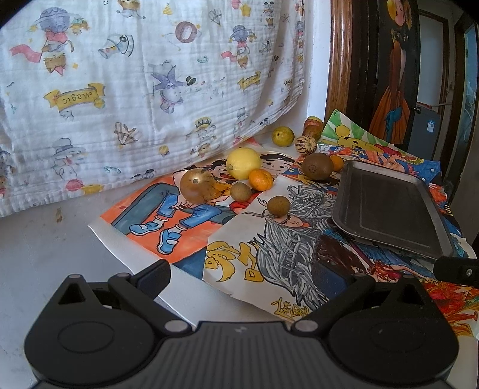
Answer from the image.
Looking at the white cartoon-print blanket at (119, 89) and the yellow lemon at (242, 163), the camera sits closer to the white cartoon-print blanket.
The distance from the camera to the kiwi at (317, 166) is 36.9 cm.
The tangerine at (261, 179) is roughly 3.9 cm across.
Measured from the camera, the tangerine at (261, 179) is 33.7 cm away.
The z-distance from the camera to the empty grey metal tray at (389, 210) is 31.3 cm.
